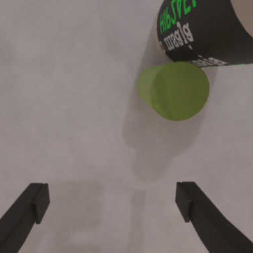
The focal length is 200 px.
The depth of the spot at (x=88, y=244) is 8.9 inches.
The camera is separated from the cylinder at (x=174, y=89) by 4.5 inches.
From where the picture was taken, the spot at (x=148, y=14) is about 6.7 inches away.
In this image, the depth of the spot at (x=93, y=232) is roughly 8.8 inches.
